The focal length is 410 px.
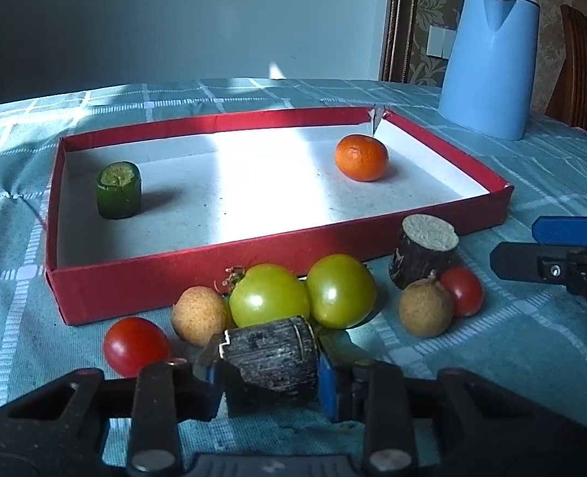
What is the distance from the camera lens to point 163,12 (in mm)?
966

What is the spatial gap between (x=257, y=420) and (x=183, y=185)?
19.8 centimetres

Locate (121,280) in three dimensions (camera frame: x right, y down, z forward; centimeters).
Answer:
(-7.5, 1.8, 16.5)

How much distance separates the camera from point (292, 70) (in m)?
1.104

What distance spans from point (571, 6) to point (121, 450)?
62.27 inches

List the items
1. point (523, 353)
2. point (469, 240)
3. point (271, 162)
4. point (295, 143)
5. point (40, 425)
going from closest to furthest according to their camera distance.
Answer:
point (40, 425), point (523, 353), point (469, 240), point (271, 162), point (295, 143)

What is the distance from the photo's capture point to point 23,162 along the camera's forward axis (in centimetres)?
31.6

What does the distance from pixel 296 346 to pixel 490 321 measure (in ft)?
0.406

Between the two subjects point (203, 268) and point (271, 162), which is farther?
point (271, 162)

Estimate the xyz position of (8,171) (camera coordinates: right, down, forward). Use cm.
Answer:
(-25.3, -6.2, 29.4)

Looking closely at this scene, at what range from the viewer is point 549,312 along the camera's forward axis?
203 mm

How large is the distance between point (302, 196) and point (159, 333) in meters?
0.170

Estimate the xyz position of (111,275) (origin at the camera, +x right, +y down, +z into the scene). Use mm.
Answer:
(-78, 16, 162)

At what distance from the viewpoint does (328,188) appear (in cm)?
31.2

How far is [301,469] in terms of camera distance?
5.8cm

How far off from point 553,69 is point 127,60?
4.464 ft

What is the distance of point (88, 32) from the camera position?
0.953 metres

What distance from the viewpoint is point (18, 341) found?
0.498 ft

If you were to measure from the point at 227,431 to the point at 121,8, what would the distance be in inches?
46.18

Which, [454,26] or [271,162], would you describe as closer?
[271,162]

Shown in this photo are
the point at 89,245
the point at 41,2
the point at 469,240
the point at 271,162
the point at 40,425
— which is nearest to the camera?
the point at 40,425

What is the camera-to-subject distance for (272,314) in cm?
16.4

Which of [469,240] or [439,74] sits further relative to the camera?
[439,74]
